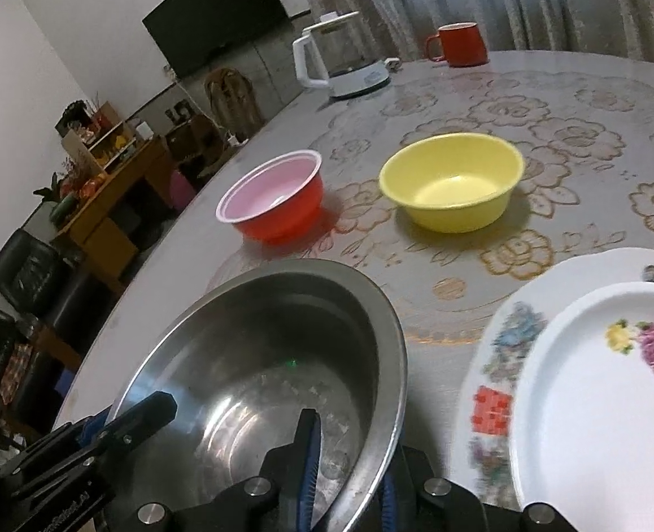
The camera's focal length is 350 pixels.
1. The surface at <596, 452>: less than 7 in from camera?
Yep
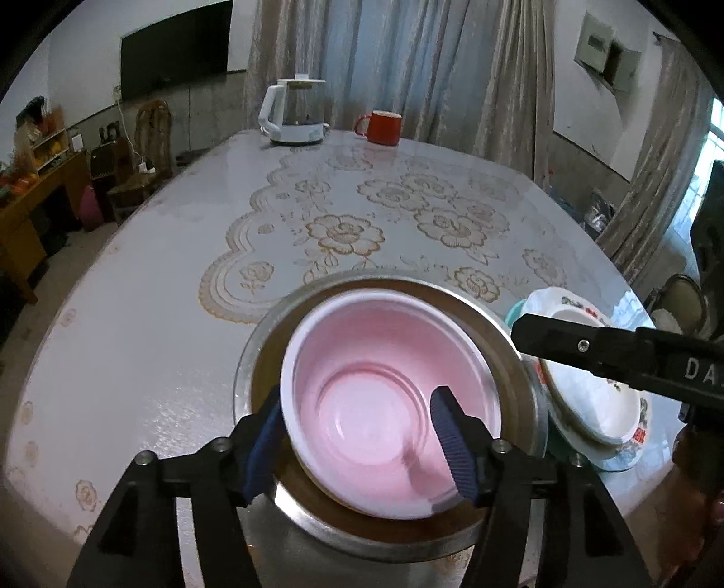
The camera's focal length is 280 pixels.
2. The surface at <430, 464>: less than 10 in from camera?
Yep
